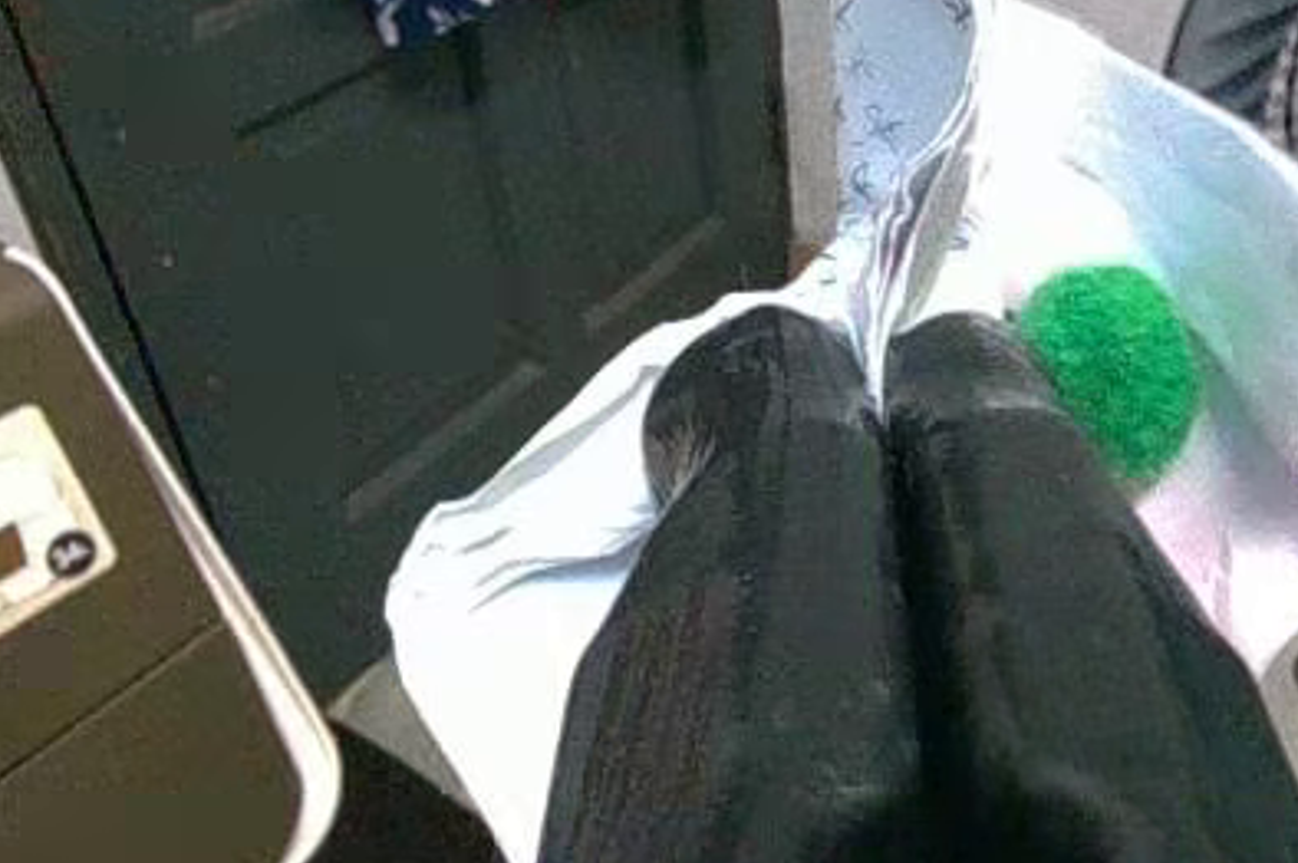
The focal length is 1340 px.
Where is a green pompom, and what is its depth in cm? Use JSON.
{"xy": [1105, 334], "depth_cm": 11.8}
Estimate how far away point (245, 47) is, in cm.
95.4
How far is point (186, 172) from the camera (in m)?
0.935
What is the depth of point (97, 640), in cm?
36.3
